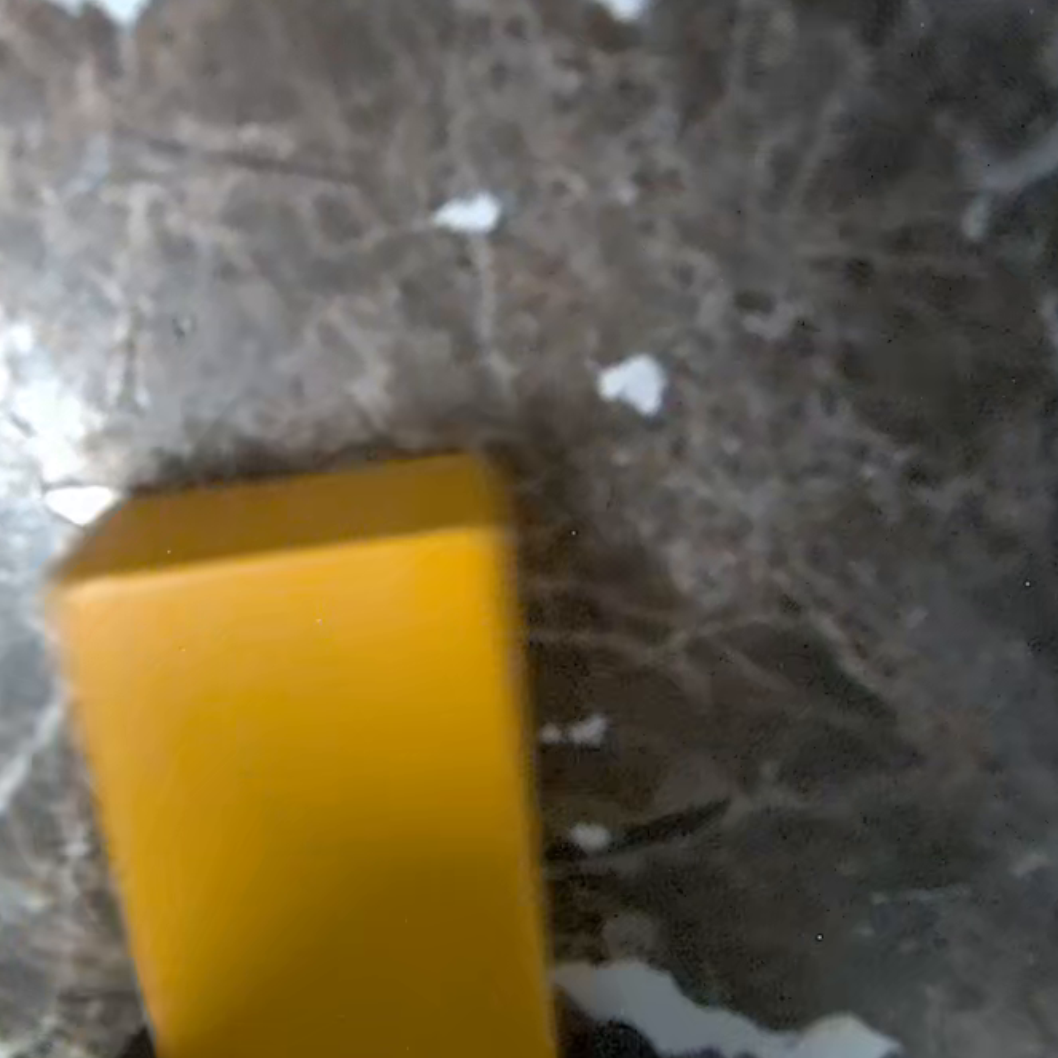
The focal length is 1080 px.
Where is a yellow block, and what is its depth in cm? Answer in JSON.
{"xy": [288, 623], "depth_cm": 6.9}
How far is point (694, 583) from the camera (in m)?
0.081
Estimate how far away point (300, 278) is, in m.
0.076
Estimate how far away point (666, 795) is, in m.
0.087
